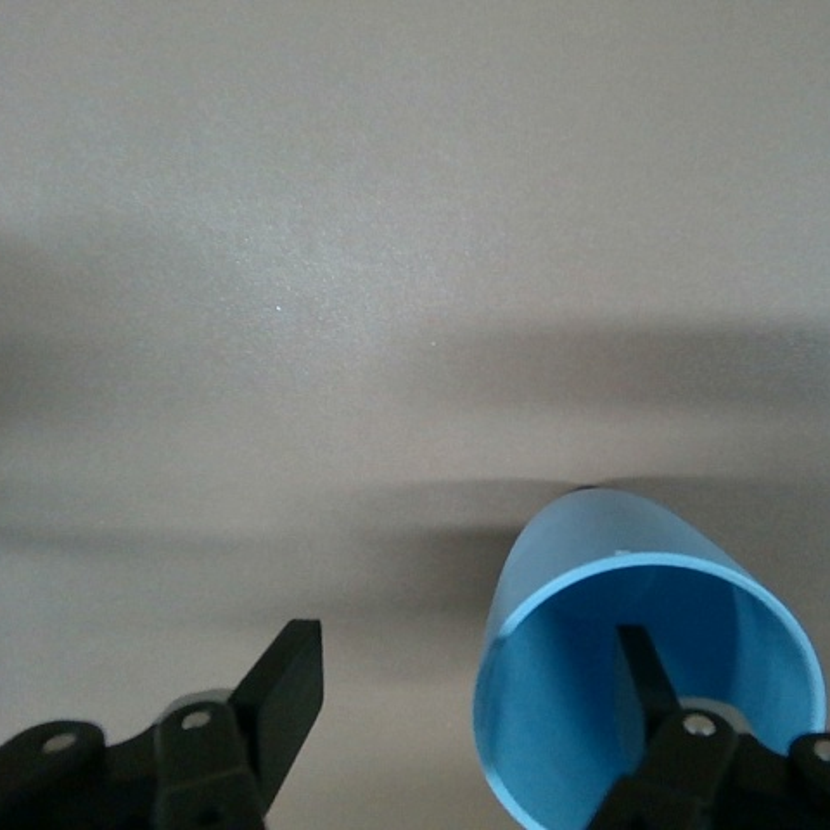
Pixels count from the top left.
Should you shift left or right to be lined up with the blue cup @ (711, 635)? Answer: Right.
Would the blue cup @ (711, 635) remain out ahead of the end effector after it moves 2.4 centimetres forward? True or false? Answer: True.
